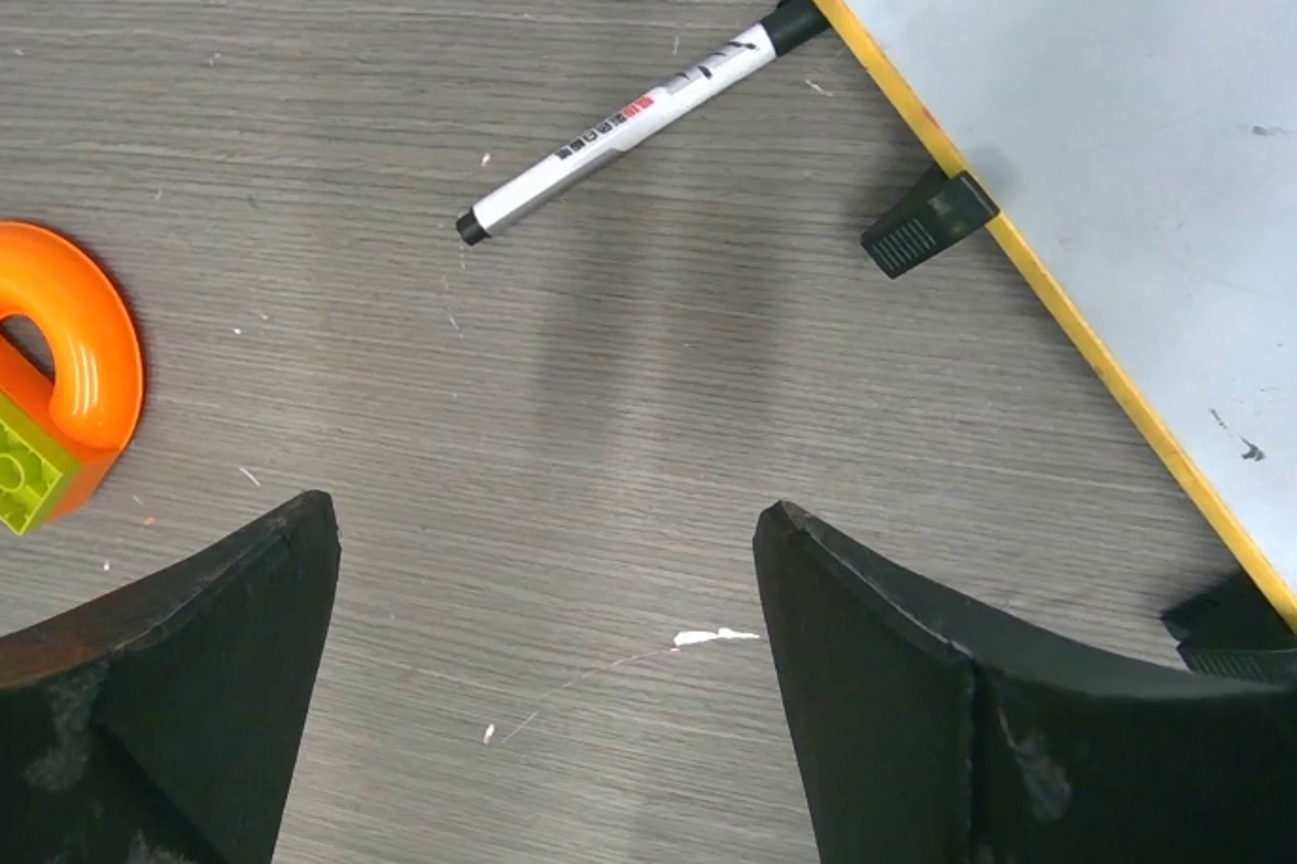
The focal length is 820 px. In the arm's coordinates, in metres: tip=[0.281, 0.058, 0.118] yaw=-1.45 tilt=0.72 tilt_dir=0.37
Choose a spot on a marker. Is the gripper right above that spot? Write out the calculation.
Marker: at (628, 118)
Going straight down, the gripper lands at: (623, 417)
Error right in the picture: about 0.002 m
Error up in the picture: about 0.085 m
Picture right, in the arm's axes = (cos(yaw), sin(yaw)) = (cos(-1.45), sin(-1.45)) = (0.121, -0.993)
Picture up, in the arm's axes = (-sin(yaw), cos(yaw)) = (0.993, 0.121)
Move = error right * picture right + error up * picture up = 0.002 * (0.121, -0.993) + 0.085 * (0.993, 0.121) = (0.085, 0.008) m
Goal = tip + move = (0.281, 0.058) + (0.085, 0.008) = (0.366, 0.066) m
Distance to move = sqrt(0.085^2 + 0.008^2) = 0.085 m
Lined up (within 0.02 m)? 0.085 >= 0.02, so no
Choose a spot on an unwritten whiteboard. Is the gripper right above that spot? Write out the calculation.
Unwritten whiteboard: at (1133, 146)
Going straight down, the gripper lands at: (623, 417)
Error right in the picture: about 0.111 m
Error up in the picture: about 0.070 m
Picture right, in the arm's axes = (cos(yaw), sin(yaw)) = (cos(-1.45), sin(-1.45)) = (0.121, -0.993)
Picture up, in the arm's axes = (-sin(yaw), cos(yaw)) = (0.993, 0.121)
Move = error right * picture right + error up * picture up = 0.111 * (0.121, -0.993) + 0.070 * (0.993, 0.121) = (0.083, -0.102) m
Goal = tip + move = (0.281, 0.058) + (0.083, -0.102) = (0.364, -0.044) m
Distance to move = sqrt(0.083^2 + (-0.102)^2) = 0.132 m
Lined up (within 0.02 m)? 0.132 >= 0.02, so no
